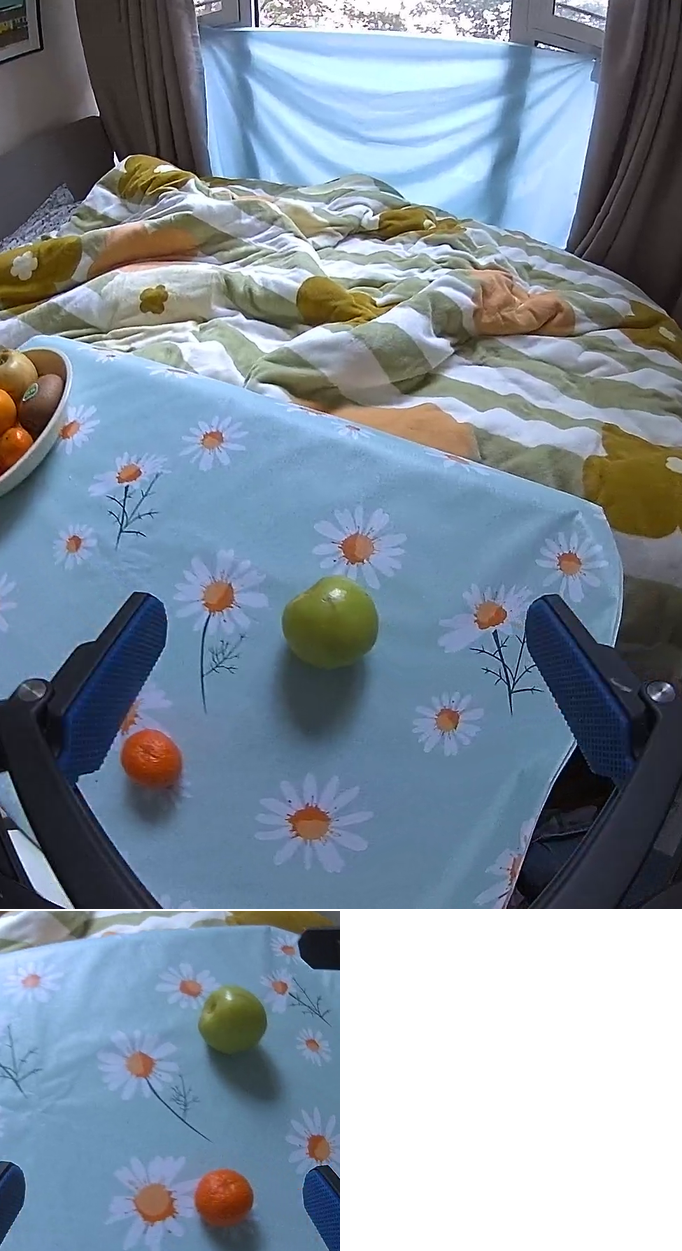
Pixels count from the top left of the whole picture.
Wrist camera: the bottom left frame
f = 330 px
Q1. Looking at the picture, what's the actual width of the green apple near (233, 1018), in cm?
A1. 5.2 cm or so.

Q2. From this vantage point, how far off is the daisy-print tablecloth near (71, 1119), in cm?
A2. About 22.4 cm.

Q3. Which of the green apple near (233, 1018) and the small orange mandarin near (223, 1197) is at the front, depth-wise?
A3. The small orange mandarin, by the look of it.

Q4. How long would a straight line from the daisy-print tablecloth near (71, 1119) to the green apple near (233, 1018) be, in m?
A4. Roughly 0.136 m in a straight line.

